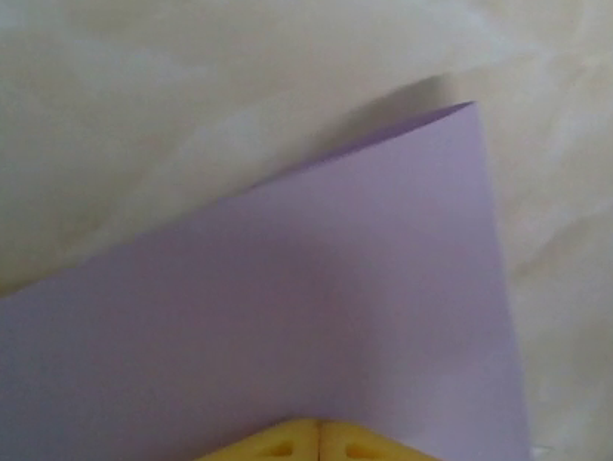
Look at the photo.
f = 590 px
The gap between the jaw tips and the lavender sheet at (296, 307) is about 1.0 inches.
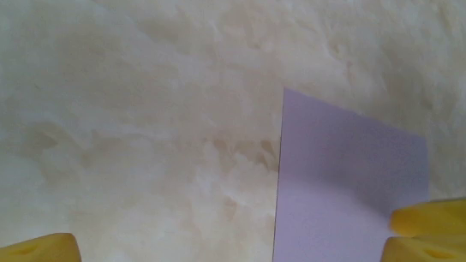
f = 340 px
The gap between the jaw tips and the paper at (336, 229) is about 7.2 inches.
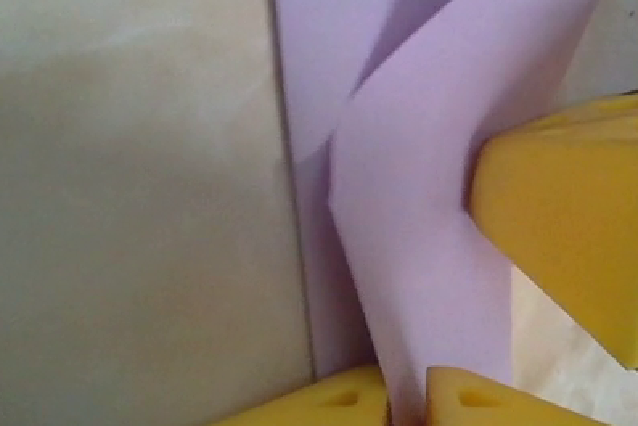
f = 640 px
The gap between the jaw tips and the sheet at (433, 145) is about 1.5 inches.
